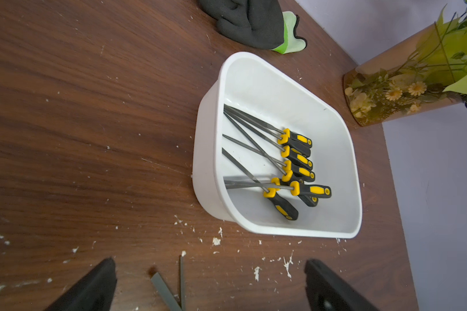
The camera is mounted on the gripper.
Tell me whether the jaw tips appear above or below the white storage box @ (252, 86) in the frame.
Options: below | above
below
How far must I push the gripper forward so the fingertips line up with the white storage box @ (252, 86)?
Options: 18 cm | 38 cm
18 cm
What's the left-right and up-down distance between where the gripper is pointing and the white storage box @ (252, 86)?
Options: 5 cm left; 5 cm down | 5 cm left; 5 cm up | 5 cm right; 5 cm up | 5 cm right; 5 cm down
5 cm right; 5 cm up
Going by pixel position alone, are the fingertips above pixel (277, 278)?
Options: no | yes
yes
